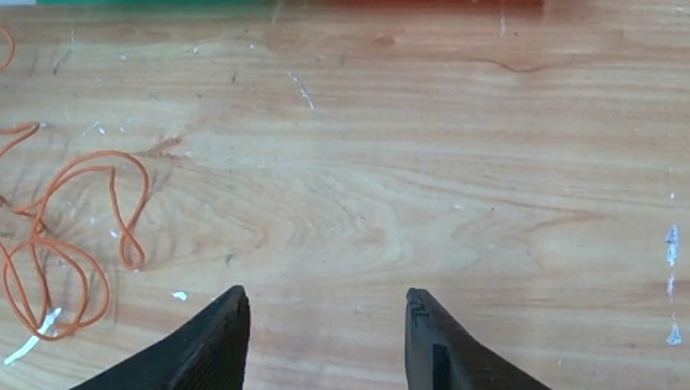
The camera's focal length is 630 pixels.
Depth-wise, the counter @ [646, 140] or pixel [269, 89]: which comes first? Answer: the counter @ [646, 140]
Which is closer to the camera if you compare pixel [221, 196] and pixel [598, 168]? Answer: Pixel [598, 168] is closest.
Which has the larger distance to the camera, pixel [358, 278] or pixel [3, 228]? Answer: Probably pixel [3, 228].
